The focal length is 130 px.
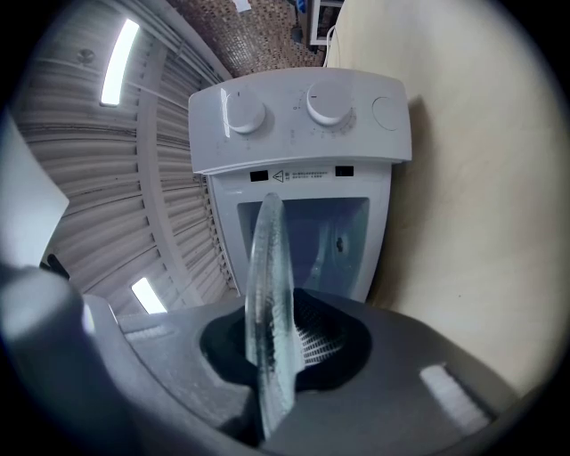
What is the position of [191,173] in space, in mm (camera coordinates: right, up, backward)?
(-1839, 969, -2090)

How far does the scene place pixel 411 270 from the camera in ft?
0.422

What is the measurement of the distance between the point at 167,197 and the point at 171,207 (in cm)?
16.3

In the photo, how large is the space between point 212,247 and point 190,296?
1231 millimetres

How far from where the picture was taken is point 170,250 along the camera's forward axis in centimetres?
141.1

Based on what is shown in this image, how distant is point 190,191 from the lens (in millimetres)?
2104

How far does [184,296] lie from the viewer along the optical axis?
5.526 ft

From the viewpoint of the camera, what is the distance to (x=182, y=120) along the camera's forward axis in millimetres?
1658

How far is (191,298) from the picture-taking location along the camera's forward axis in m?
1.697

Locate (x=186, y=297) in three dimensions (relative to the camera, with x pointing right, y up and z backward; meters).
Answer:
(-1.660, -1.175, -1.699)

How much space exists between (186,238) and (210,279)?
1.081 m

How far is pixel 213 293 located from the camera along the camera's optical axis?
2.541 m

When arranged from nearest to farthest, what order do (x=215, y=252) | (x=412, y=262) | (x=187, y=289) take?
(x=412, y=262), (x=187, y=289), (x=215, y=252)

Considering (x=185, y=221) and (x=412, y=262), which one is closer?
(x=412, y=262)

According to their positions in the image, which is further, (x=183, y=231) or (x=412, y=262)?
(x=183, y=231)

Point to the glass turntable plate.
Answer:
(266,293)

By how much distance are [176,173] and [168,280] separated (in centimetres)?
171.6

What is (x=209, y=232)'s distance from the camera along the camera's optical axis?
266.9 cm
